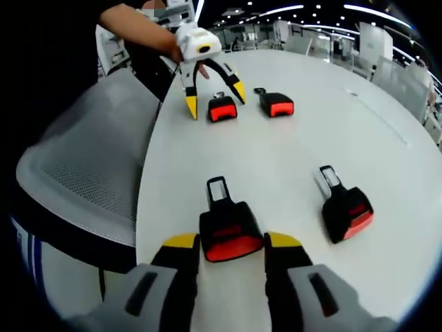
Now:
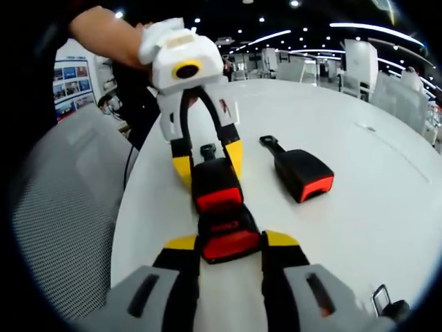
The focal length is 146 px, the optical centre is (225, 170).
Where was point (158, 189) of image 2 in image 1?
[182, 117]
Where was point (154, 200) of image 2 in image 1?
[180, 122]
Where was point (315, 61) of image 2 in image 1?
[329, 38]
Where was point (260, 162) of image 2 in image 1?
[251, 101]
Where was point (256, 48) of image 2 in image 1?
[267, 20]
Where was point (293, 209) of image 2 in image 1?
[267, 121]
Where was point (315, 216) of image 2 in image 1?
[282, 125]
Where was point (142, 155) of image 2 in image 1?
[166, 104]
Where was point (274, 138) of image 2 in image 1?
[263, 89]
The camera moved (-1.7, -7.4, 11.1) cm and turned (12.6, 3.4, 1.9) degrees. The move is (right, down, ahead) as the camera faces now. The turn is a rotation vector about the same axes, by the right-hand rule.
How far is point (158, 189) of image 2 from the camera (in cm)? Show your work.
In image 1: (182, 117)
Lens distortion: too large to triangulate
Depth by eye ≈ 19.8 cm
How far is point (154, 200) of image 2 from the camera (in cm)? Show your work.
In image 1: (180, 122)
Lens distortion: too large to triangulate
Depth by eye ≈ 18.1 cm
